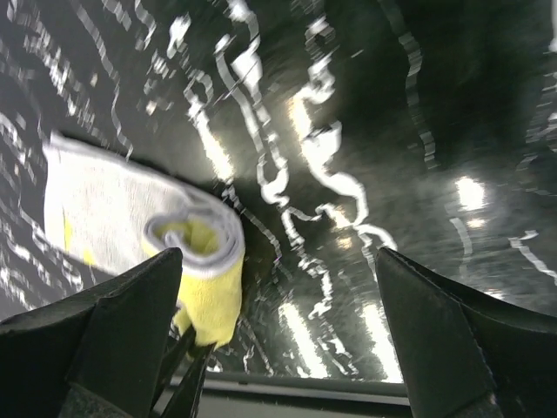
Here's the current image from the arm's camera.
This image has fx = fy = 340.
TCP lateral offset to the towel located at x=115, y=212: left: 5.6 inches
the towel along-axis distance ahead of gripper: 4.3 inches
